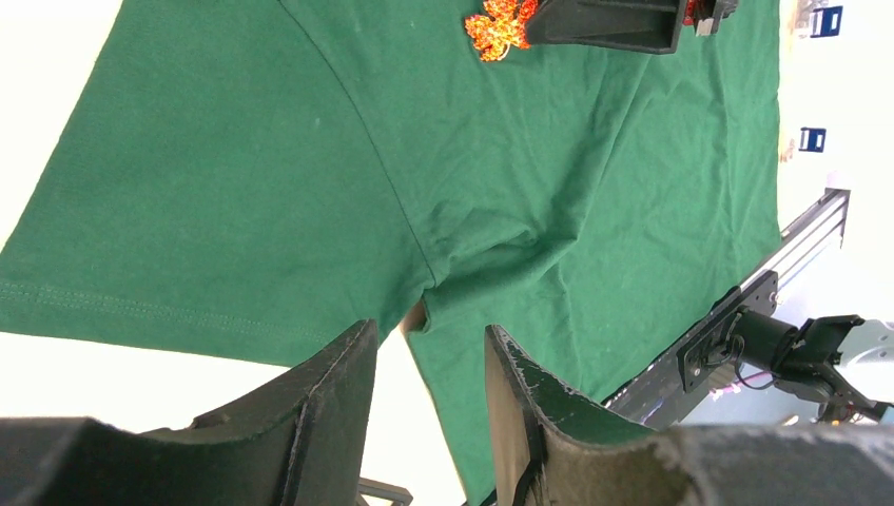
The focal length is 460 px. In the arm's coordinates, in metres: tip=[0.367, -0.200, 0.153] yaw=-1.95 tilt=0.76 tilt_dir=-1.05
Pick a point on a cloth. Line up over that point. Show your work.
Cloth: pixel (311, 173)
Where the gripper would land: (316, 242)
Error right in the image ≈ -0.001 m
Error up in the image ≈ 0.040 m
Image right, in the arm's axes = (cos(yaw), sin(yaw)) = (cos(-1.95), sin(-1.95)) = (-0.370, -0.929)
Image up, in the arm's axes = (-sin(yaw), cos(yaw)) = (0.929, -0.370)
Move = error right × image right + error up × image up = -0.001 × (-0.370, -0.929) + 0.040 × (0.929, -0.370) = (0.038, -0.014) m
Target = tip + move = (0.367, -0.200) + (0.038, -0.014) = (0.405, -0.214) m
Length of the move = √(0.038² + (-0.014)²) = 0.040 m
Lined up before the move (within 0.02 m)? 0.040 ≥ 0.02, so no
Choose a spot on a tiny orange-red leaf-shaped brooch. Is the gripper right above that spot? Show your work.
Tiny orange-red leaf-shaped brooch: pixel (494, 31)
Where the gripper would land: (316, 242)
Error right in the image ≈ 0.112 m
Error up in the image ≈ 0.121 m
Image right, in the arm's axes = (cos(yaw), sin(yaw)) = (cos(-1.95), sin(-1.95)) = (-0.370, -0.929)
Image up, in the arm's axes = (-sin(yaw), cos(yaw)) = (0.929, -0.370)
Move = error right × image right + error up × image up = 0.112 × (-0.370, -0.929) + 0.121 × (0.929, -0.370) = (0.071, -0.149) m
Target = tip + move = (0.367, -0.200) + (0.071, -0.149) = (0.438, -0.349) m
Length of the move = √(0.071² + (-0.149)²) = 0.165 m
Lined up (within 0.02 m)? 0.165 ≥ 0.02, so no
